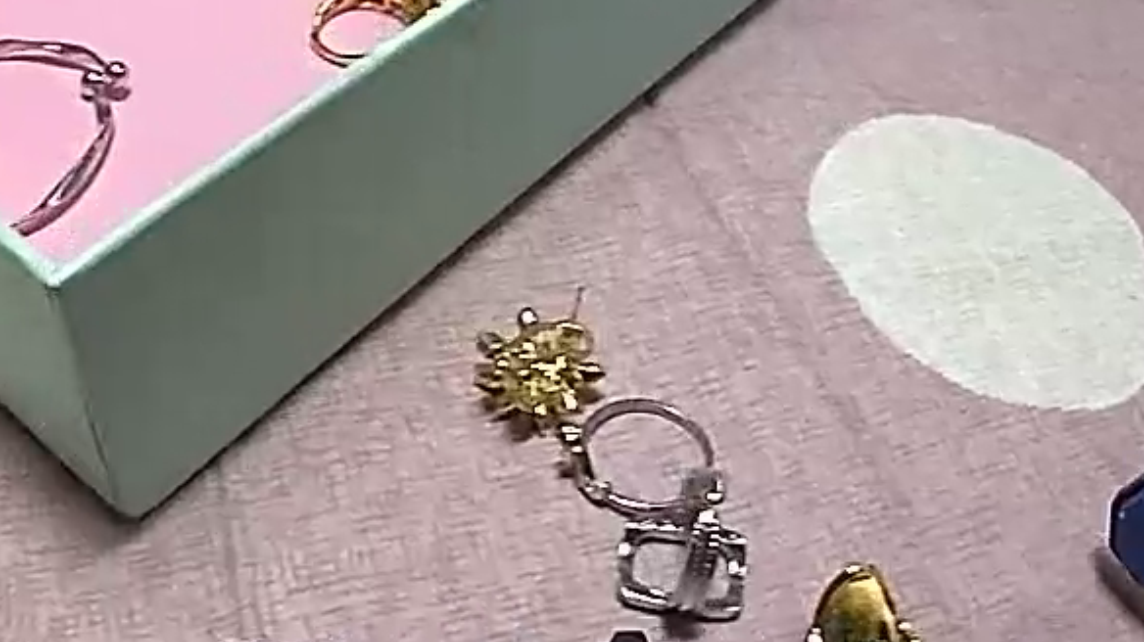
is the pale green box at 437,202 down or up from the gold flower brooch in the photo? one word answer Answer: up
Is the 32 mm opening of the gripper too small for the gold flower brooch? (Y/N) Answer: N
